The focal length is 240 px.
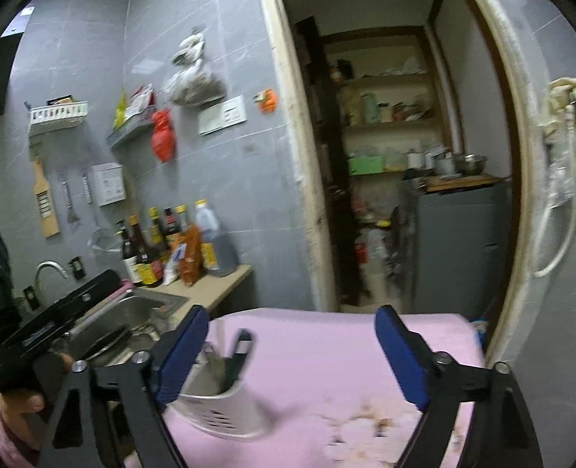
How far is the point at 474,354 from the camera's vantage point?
0.268 m

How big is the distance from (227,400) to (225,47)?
2.886 feet

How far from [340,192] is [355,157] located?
449 mm

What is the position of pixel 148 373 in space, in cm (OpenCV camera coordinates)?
(-5.0, 4.9, 6.3)

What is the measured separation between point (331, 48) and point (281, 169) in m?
1.638

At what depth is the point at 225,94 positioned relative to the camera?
641 millimetres

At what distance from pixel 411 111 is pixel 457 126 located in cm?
39.7

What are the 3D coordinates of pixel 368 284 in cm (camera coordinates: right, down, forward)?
(58.2, 35.7, 162.7)

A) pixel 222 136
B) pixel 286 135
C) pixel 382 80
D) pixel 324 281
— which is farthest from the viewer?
pixel 382 80

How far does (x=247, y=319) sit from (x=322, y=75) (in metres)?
1.459

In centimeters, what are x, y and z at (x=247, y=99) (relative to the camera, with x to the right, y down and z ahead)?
(-12.0, -40.2, 62.7)

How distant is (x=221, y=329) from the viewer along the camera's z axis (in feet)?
1.446

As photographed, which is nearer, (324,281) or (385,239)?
(324,281)

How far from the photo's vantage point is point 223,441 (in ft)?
0.760

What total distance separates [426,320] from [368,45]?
6.730 feet

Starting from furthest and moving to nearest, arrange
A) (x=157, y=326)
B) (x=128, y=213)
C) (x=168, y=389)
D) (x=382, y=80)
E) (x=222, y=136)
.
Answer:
(x=382, y=80), (x=128, y=213), (x=222, y=136), (x=157, y=326), (x=168, y=389)

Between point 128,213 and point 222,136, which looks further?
point 128,213

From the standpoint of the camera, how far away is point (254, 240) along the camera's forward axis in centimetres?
78.3

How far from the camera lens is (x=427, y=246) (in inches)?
36.09

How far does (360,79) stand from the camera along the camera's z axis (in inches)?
59.80

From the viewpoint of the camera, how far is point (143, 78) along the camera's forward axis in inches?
28.38

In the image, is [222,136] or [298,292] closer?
[222,136]

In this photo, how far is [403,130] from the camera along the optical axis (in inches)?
64.22
